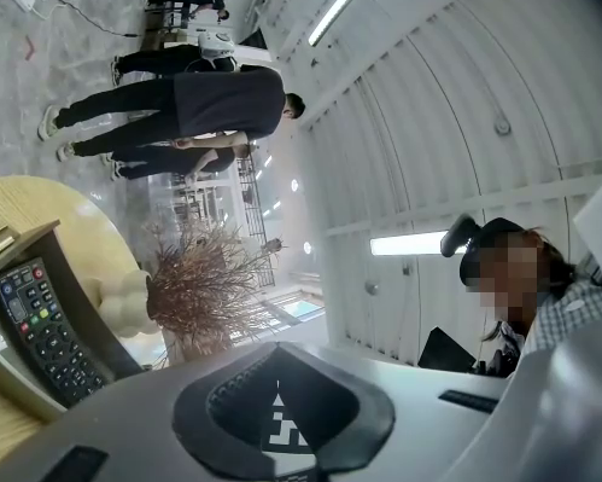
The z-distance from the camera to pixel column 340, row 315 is 2.91 metres.
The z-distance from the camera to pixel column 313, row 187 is 2.85 metres.
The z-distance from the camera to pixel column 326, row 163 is 2.74 metres.
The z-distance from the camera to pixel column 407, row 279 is 1.91 metres.
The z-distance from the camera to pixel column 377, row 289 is 1.87 metres.
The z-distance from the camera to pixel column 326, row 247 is 2.85 metres.
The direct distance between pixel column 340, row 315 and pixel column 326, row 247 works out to 1.19 metres.
